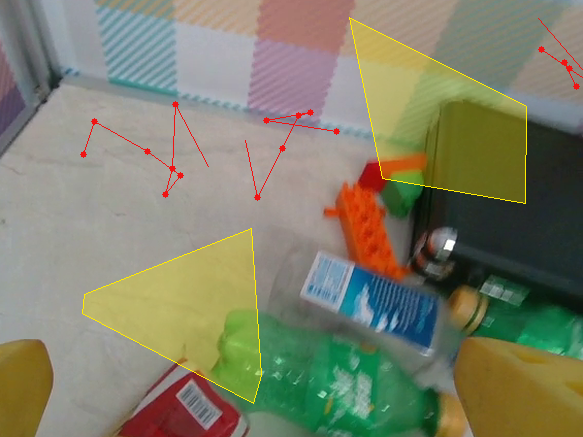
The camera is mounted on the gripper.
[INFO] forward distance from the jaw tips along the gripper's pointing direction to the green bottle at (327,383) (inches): 3.9
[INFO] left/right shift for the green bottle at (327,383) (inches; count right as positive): +1.8
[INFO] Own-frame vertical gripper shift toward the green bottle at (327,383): down
